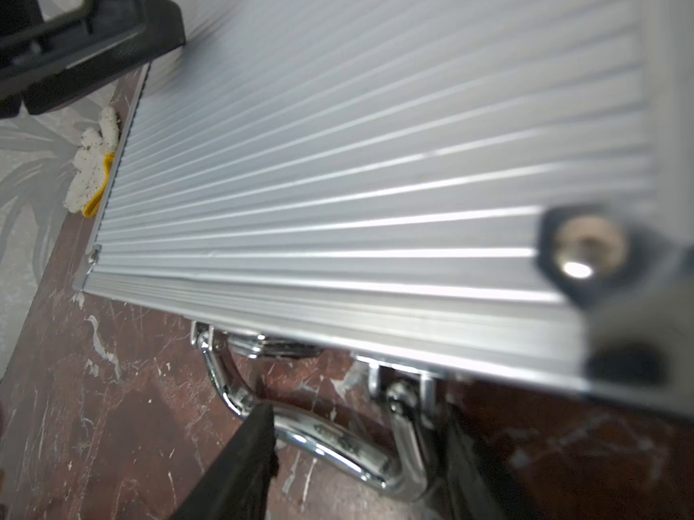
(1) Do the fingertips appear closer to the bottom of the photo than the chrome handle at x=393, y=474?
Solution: no
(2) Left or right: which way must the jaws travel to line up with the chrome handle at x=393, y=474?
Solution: right
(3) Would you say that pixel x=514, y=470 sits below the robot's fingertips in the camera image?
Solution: yes
